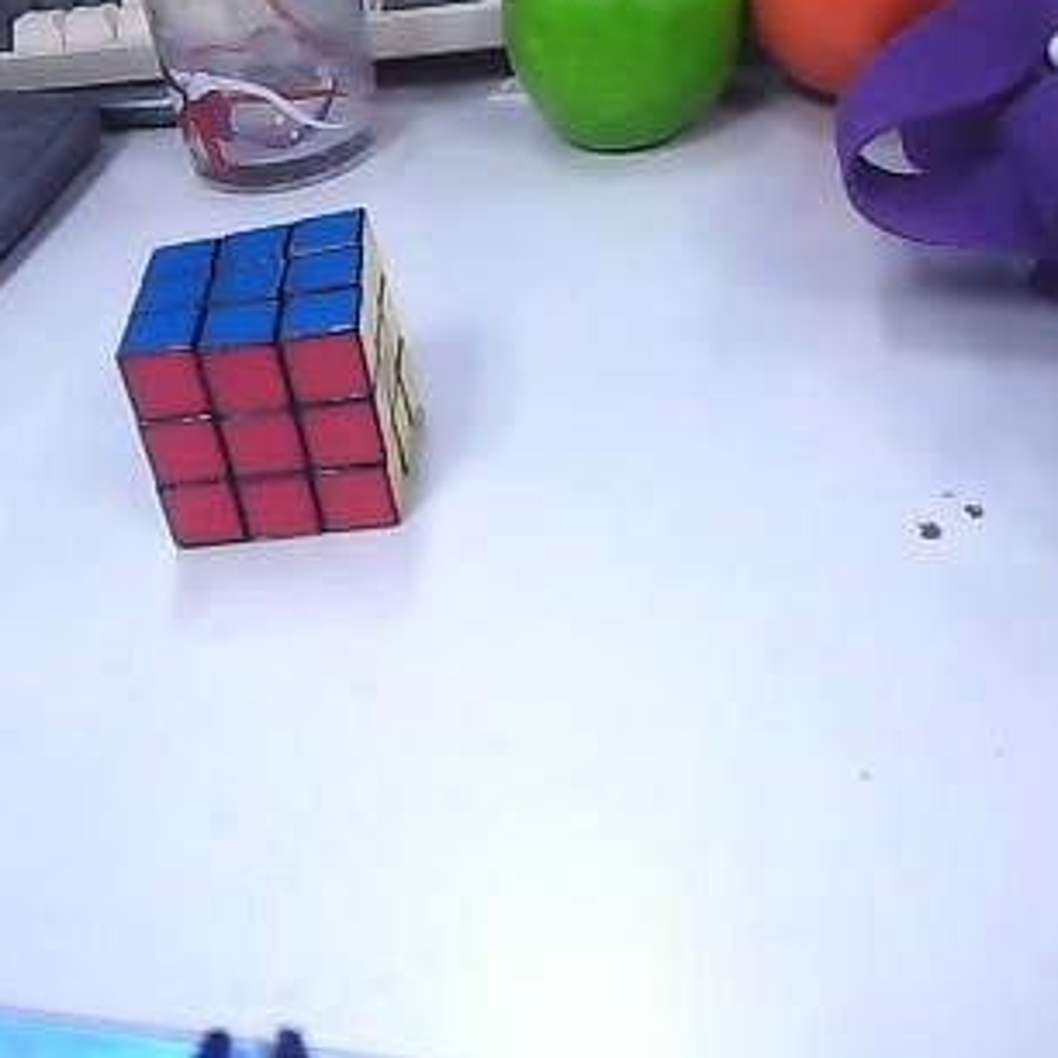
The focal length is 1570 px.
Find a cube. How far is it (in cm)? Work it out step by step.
Position in the image: (264, 368)
Endpoints: (240, 234), (300, 533)
Size in the image = sqrt((300 - 240)^2 + (533 - 234)^2) = 305 px
Actual size ≈ 7.6 cm
Depth = focal length * actual size / size in the image = 1570 * 7.6 / 305 = 39.1 cm
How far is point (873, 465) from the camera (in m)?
0.368
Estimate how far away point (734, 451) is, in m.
0.383
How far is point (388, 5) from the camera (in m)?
0.593
